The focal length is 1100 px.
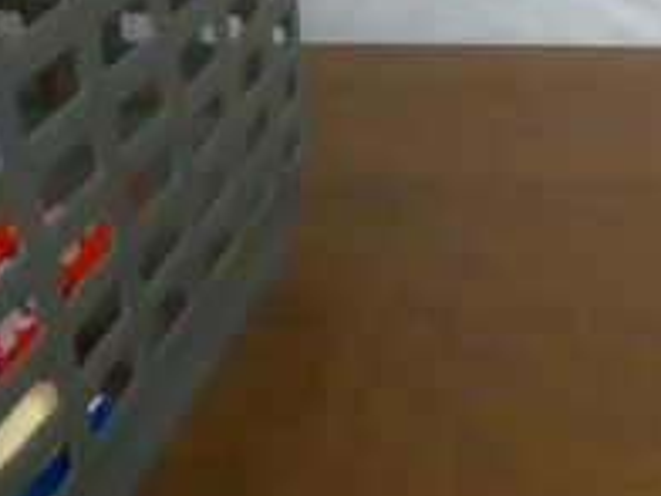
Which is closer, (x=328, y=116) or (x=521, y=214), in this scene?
(x=521, y=214)

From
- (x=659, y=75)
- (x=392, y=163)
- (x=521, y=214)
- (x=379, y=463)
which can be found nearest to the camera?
(x=379, y=463)

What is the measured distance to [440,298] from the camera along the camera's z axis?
43.0 centimetres

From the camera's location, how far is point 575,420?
36.0cm

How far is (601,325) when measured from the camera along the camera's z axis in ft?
1.308

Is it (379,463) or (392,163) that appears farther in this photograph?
(392,163)

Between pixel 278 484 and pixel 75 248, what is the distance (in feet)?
0.332

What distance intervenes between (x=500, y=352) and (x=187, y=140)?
0.130m

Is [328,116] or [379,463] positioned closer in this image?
[379,463]

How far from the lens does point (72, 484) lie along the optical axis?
0.326m

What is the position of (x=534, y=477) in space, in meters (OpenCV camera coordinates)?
(0.064, 0.072, 0.341)

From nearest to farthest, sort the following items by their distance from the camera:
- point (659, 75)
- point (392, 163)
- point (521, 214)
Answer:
point (521, 214)
point (392, 163)
point (659, 75)

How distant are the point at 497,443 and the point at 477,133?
0.726 feet

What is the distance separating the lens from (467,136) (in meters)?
0.540

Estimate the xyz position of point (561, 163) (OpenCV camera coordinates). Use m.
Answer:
(0.107, -0.039, 0.504)

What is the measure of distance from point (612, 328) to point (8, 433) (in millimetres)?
204

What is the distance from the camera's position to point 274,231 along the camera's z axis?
456 millimetres

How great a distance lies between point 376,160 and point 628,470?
23.7cm

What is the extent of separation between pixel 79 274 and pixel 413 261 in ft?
0.562

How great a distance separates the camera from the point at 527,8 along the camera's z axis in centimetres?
63.4

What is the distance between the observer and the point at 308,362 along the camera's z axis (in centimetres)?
41.0

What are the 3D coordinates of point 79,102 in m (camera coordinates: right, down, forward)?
(-0.059, -0.036, 0.294)

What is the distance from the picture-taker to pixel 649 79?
0.569 meters
